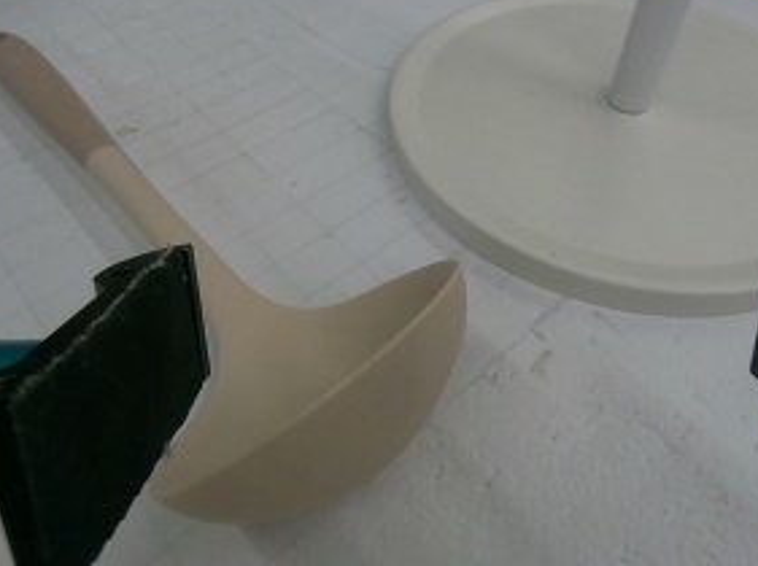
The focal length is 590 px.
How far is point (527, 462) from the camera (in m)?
0.163
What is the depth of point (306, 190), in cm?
23.3
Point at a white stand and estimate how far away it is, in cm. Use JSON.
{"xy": [632, 208], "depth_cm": 21.6}
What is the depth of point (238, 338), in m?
0.185
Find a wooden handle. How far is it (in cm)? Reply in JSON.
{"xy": [20, 66], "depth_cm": 26.0}
